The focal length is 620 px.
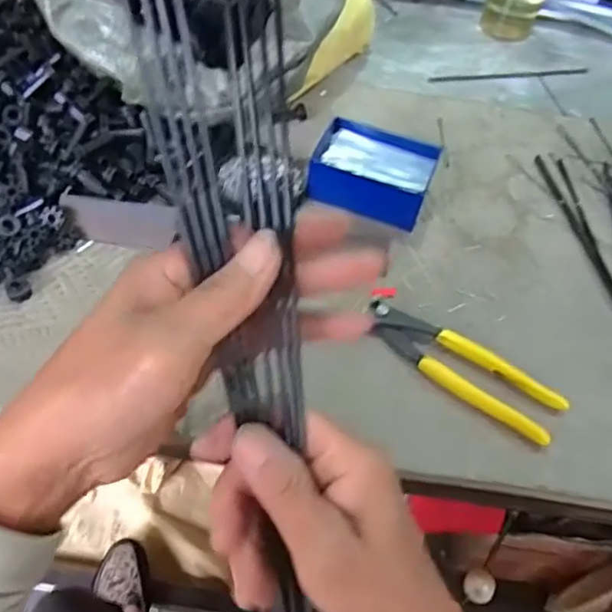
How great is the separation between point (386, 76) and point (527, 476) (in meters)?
0.516

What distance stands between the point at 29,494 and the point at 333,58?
600 millimetres

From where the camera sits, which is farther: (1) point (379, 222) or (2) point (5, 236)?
(1) point (379, 222)

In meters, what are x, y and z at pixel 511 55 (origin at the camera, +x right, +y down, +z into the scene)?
(0.273, -0.332, 0.831)

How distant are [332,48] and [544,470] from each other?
18.84 inches

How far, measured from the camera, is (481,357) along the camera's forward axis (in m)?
0.483

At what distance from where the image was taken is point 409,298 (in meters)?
0.531

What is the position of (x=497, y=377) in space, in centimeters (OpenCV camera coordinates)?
(14.8, 5.6, 48.4)

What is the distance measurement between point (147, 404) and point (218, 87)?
440 millimetres

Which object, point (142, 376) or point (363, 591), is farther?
point (363, 591)

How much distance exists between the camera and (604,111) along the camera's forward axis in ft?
2.471

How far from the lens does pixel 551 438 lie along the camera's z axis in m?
0.449

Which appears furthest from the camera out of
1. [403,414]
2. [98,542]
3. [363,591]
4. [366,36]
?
[98,542]

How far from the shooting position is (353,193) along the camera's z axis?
57.5 cm

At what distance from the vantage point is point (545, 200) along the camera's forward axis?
63.5 centimetres

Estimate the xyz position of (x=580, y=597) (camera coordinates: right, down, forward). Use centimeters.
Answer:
(46.7, 49.6, 106.3)

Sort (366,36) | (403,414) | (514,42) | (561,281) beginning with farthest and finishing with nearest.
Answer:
(514,42) > (366,36) > (561,281) > (403,414)

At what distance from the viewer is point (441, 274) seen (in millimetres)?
552

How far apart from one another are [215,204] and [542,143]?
57.4 centimetres

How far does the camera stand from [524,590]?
1.176m

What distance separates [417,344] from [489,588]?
0.497 metres

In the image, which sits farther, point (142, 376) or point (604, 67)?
point (604, 67)

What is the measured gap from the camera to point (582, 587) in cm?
106.7
